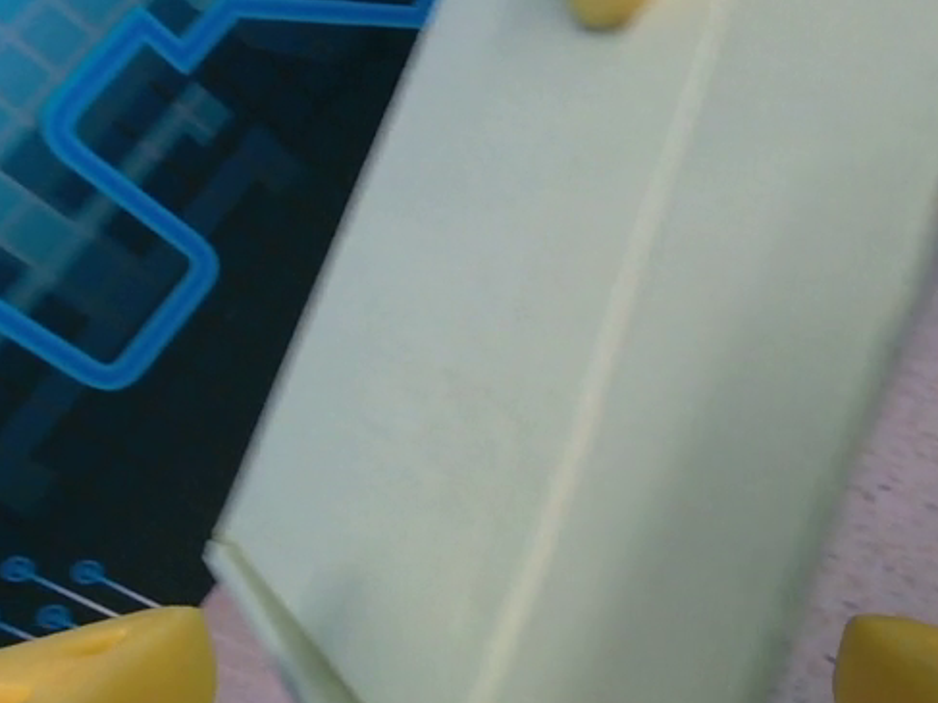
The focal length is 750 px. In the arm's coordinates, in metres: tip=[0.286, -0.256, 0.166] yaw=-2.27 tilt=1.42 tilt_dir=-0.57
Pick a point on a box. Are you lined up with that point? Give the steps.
Box: at (667, 341)
Going straight down, the gripper lands at: (522, 651)
Offset right in the picture ≈ 0.036 m
Offset up in the picture ≈ 0.017 m
Picture right, in the arm's axes = (cos(yaw), sin(yaw)) = (cos(-2.27), sin(-2.27)) = (-0.644, -0.765)
Picture up, in the arm's axes = (-sin(yaw), cos(yaw)) = (0.765, -0.644)
Move = offset right × picture right + offset up × picture up = 0.036 × (-0.644, -0.765) + 0.017 × (0.765, -0.644) = (-0.010, -0.038) m
New position = tip + move = (0.286, -0.256) + (-0.010, -0.038) = (0.276, -0.294) m
Distance to move = √((-0.010)² + (-0.038)²) = 0.039 m
Lined up (within 0.02 m)? 0.039 ≥ 0.02, so no
